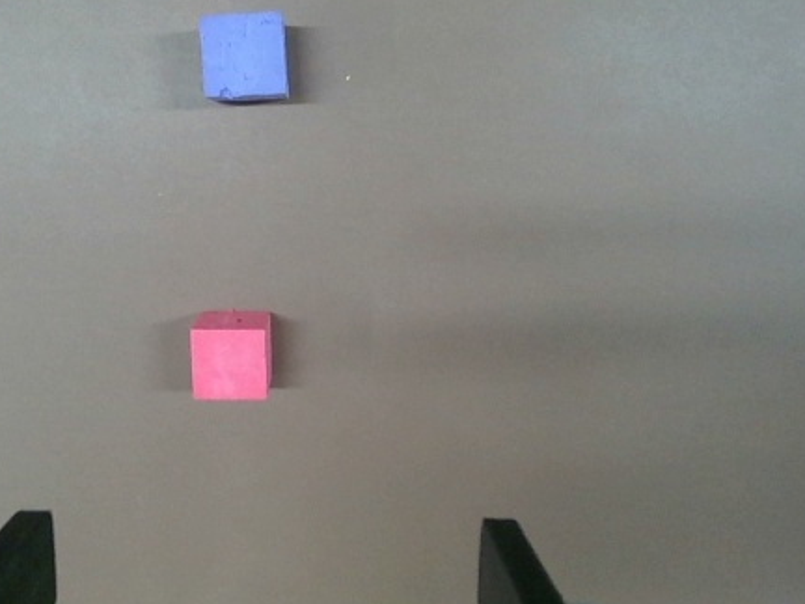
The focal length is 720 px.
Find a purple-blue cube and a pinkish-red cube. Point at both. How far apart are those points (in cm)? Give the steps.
Purple-blue cube: pixel (245, 56), depth ≈ 53.2 cm
Pinkish-red cube: pixel (230, 355), depth ≈ 57.6 cm
Gap in the image plane ≈ 22.4 cm
Depth gap = 57.6 - 53.2 = 4.4 cm
Straight-line distance = √(gap in the image plane² + depth gap²) = √(22.4² + 4.4²) = 22.8 cm
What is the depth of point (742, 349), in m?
0.633
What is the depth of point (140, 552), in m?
0.676
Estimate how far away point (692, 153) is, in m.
0.601
